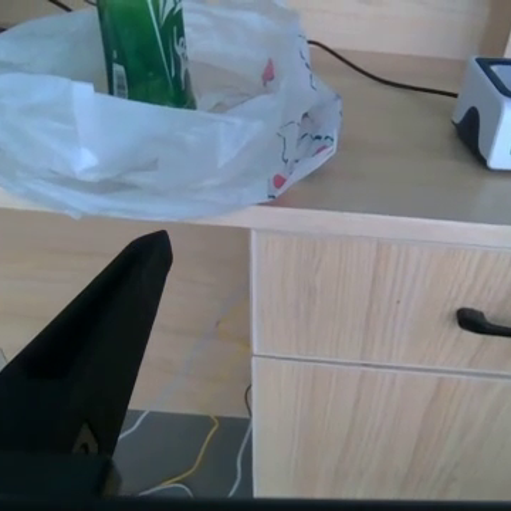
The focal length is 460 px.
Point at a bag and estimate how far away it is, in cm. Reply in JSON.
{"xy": [95, 154], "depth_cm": 20.6}
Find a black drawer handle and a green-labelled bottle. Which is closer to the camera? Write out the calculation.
Black drawer handle: at (473, 321), depth ≈ 36.2 cm
Green-labelled bottle: at (142, 27), depth ≈ 32.4 cm
Depths: 32.4 < 36.2
Answer: green-labelled bottle
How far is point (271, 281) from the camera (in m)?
0.36
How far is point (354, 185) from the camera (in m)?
0.34
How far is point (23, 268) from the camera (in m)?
0.95
